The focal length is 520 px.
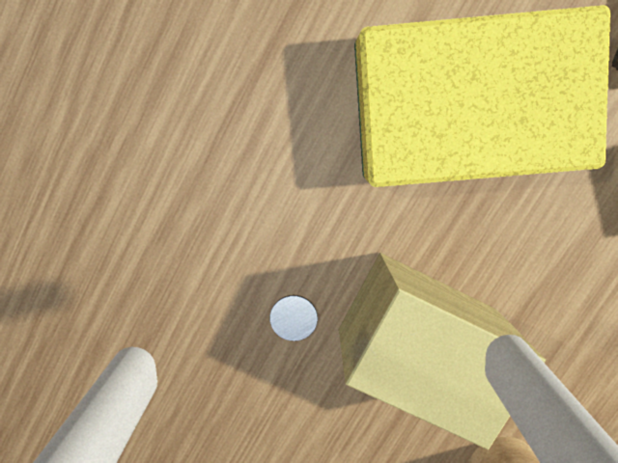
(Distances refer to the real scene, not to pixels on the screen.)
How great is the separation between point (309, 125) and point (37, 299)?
150 millimetres

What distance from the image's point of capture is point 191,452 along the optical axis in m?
0.26

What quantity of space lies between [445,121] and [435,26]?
0.113 feet

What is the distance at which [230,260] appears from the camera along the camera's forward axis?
0.24 meters

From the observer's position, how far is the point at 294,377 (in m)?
0.25

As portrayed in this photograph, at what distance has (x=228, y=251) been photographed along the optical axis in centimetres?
23.6

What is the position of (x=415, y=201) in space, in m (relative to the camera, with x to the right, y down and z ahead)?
(0.048, -0.014, 0.231)

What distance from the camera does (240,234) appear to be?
9.23 inches

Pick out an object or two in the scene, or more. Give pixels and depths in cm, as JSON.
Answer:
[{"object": "sponge", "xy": [483, 95], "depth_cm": 19.4}, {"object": "coin", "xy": [294, 317], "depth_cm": 24.0}, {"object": "block", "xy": [425, 350], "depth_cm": 18.8}]

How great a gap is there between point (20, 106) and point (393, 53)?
16.0cm

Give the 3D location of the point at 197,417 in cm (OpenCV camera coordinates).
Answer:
(-5.5, 9.1, 25.4)

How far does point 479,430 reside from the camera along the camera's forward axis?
194 mm

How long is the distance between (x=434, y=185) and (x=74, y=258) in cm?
16.7

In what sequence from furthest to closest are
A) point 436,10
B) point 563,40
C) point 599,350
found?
1. point 599,350
2. point 436,10
3. point 563,40

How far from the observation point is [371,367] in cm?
18.9

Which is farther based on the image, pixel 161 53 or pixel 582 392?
pixel 582 392

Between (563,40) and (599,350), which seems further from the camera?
(599,350)

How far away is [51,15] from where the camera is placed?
0.707 ft
